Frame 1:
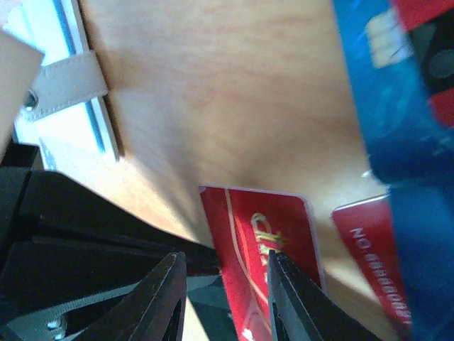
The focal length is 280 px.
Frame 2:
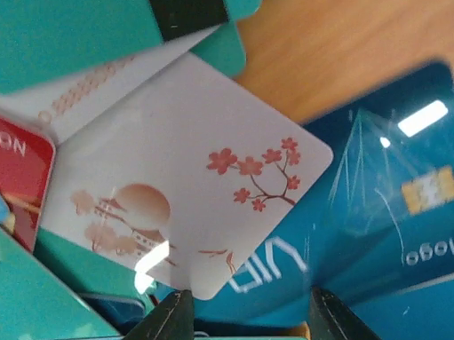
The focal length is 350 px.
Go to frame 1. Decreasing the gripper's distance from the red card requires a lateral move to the right.
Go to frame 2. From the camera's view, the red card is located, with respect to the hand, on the left.
